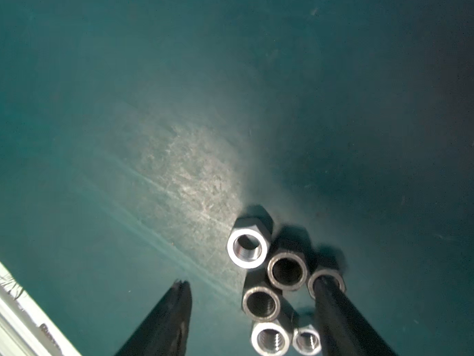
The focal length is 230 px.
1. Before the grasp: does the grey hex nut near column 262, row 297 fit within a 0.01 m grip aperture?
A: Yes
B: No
B
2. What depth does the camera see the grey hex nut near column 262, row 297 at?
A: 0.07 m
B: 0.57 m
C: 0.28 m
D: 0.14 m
D
